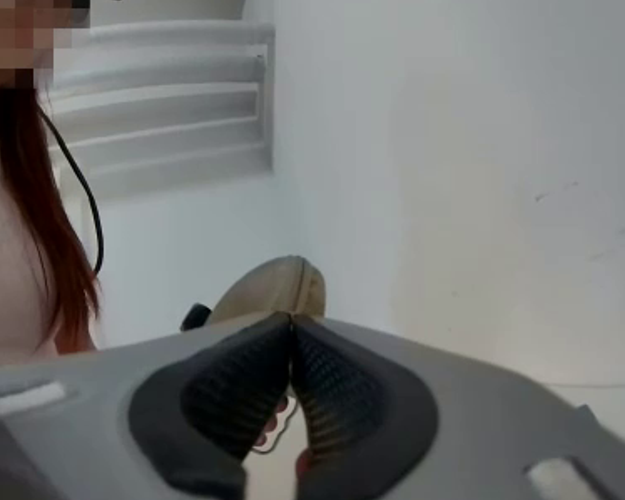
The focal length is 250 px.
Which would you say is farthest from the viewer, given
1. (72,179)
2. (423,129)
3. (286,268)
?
(72,179)

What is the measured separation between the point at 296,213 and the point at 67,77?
3.787 feet

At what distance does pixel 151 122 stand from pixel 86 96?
353mm

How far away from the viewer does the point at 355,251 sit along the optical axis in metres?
0.780

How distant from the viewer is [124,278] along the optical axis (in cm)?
94.9

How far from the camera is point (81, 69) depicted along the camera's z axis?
1.962 feet

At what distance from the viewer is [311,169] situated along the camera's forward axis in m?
0.874

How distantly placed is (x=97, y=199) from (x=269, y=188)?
0.846 meters

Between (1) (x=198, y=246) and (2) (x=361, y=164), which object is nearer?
(2) (x=361, y=164)

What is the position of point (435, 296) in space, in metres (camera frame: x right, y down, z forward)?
(0.269, 0.110, 0.546)

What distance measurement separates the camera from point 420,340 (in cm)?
62.6

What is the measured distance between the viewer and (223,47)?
877mm

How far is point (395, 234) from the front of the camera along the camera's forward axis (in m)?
0.605

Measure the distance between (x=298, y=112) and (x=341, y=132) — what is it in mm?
287

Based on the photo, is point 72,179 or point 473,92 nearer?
point 473,92

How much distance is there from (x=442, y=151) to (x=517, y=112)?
0.153 meters

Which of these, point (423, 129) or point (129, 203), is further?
point (129, 203)

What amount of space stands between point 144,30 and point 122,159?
625 millimetres

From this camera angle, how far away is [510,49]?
240mm

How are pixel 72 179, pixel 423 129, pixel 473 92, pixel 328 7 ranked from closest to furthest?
pixel 473 92
pixel 423 129
pixel 328 7
pixel 72 179

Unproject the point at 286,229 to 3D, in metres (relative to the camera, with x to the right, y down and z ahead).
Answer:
(-0.128, -0.097, 1.255)

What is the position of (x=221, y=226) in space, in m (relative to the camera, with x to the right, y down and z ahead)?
(-0.428, -0.100, 1.145)

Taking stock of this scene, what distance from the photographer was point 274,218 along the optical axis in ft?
4.070
